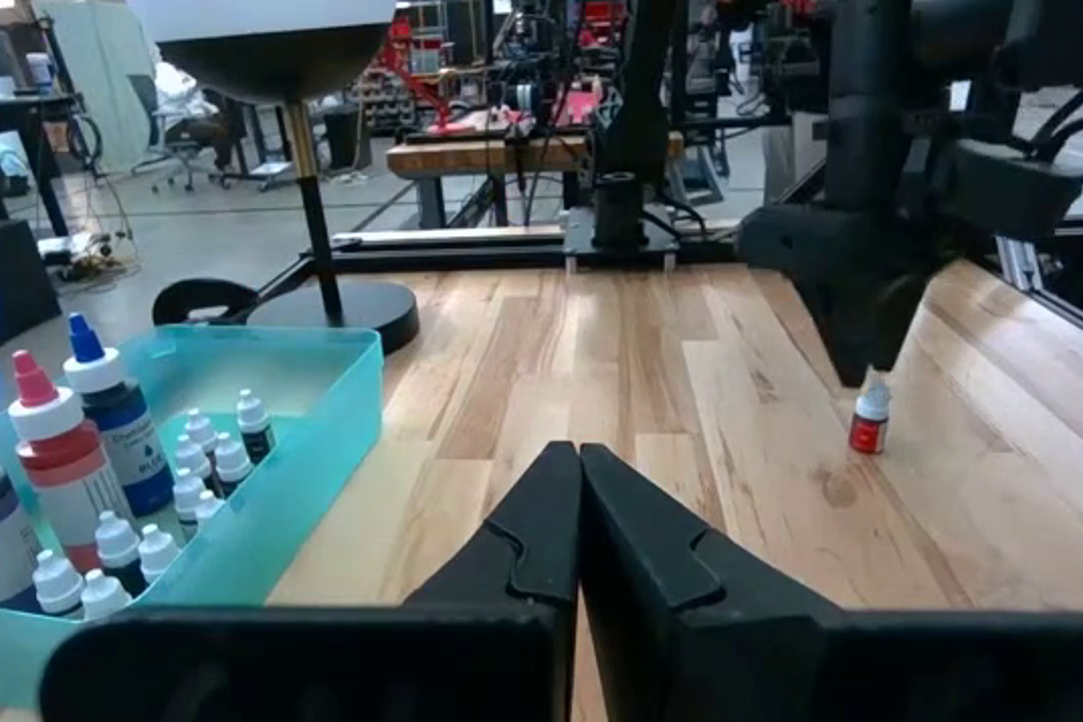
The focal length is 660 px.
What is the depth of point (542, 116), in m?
1.742
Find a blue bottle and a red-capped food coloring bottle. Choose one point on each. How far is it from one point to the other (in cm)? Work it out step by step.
Blue bottle: pixel (110, 395), depth ≈ 35.9 cm
Red-capped food coloring bottle: pixel (61, 447), depth ≈ 31.5 cm
Gap in the image plane ≈ 2.4 cm
Depth gap = 35.9 - 31.5 = 4.4 cm
Distance = sqrt(gap in the image plane^2 + depth gap^2) = sqrt(2.4^2 + 4.4^2) = 5.0 cm
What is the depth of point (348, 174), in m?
4.287
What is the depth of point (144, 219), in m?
4.290
